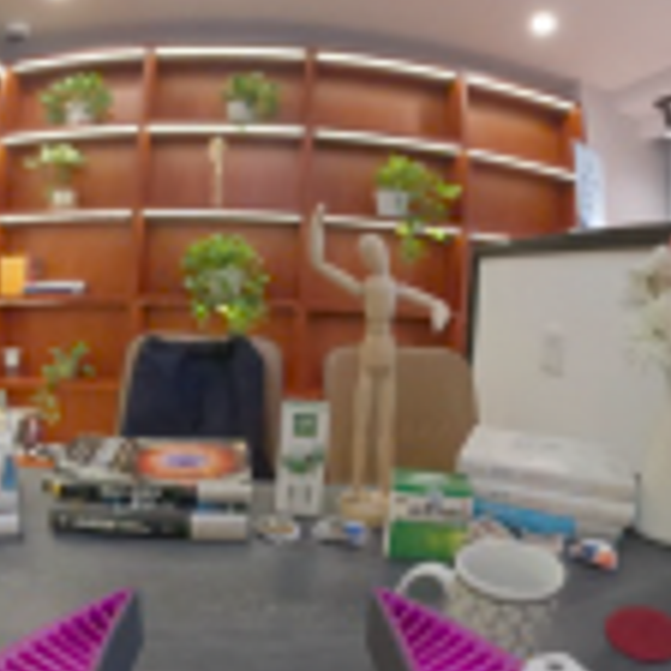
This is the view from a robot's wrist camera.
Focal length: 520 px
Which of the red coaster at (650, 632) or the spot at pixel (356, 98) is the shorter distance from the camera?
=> red coaster at (650, 632)
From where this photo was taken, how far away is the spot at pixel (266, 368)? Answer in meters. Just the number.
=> 1.17
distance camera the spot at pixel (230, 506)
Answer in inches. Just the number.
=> 21
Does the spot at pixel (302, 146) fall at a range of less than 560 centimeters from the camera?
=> Yes.
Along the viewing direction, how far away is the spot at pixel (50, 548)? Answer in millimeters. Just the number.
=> 426
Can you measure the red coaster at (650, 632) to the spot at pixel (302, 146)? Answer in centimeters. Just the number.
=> 252
